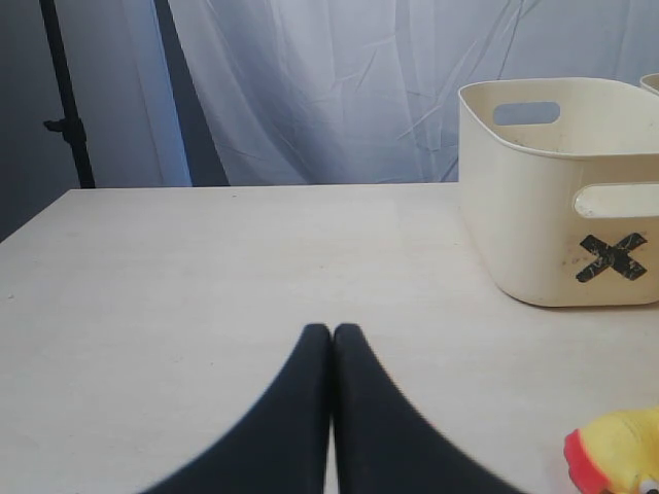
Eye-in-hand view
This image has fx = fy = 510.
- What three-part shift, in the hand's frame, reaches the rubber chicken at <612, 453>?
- Right 0.153 m; down 0.143 m; forward 0.117 m.
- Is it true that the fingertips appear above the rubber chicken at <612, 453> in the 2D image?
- Yes.
